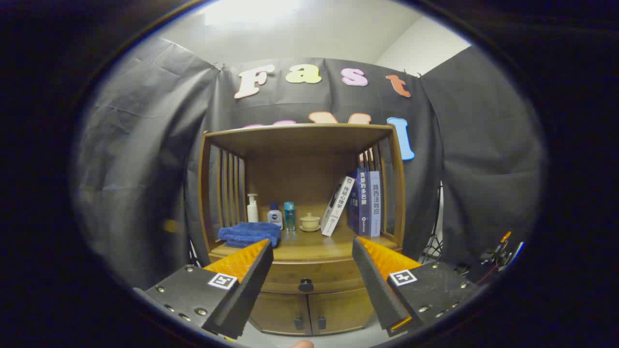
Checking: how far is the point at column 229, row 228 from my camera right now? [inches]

16.6 inches.

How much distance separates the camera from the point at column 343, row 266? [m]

0.330 meters.

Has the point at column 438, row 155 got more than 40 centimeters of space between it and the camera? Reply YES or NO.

YES.

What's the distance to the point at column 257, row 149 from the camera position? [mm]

560 millimeters.

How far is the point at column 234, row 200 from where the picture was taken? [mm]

572 millimeters.

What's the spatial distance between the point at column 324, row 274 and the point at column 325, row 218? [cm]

28.9 centimeters.

